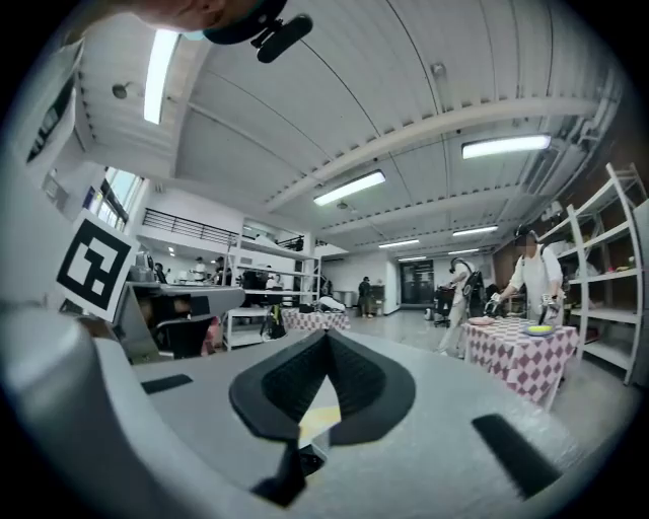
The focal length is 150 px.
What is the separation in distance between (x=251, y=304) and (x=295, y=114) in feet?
11.347

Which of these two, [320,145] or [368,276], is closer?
[320,145]

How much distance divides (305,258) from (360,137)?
283.9 cm

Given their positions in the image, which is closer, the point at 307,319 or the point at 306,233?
the point at 307,319

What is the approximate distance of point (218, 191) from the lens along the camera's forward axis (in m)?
2.414

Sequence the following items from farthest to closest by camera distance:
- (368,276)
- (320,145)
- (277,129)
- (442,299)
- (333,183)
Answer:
(368,276) → (442,299) → (333,183) → (320,145) → (277,129)

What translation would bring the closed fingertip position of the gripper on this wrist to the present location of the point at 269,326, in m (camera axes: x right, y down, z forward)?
(-0.728, 0.884, 1.711)

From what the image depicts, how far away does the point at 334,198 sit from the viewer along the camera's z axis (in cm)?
234.7

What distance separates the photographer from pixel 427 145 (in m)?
1.491

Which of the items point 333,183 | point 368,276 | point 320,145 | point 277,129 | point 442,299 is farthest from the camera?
point 368,276

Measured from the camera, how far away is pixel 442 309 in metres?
3.480

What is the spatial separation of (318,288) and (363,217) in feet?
6.631

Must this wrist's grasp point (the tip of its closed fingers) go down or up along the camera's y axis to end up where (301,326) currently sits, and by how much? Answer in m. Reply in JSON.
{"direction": "down", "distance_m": 0.967}

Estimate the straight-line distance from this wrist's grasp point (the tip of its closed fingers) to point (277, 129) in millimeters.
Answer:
2130

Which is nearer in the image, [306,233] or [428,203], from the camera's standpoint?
[428,203]

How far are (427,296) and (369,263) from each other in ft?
8.704

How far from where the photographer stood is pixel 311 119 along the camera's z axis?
1.354m

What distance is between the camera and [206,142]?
145.8 centimetres

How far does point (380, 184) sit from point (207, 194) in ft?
10.253

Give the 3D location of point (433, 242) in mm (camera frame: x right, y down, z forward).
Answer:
(3784, -436, 4706)

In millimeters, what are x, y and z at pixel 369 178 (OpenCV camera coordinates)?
(581, -1010, 1857)

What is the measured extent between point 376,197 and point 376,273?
3.289 meters

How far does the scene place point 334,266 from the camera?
6.518 m

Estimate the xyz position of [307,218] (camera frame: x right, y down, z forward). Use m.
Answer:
(-0.462, -0.952, 3.868)

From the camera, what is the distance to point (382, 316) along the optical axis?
5.127 meters

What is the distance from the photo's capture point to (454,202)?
2.410m

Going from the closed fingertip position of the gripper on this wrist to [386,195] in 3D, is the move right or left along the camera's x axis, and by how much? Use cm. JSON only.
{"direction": "right", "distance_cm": 118.4}
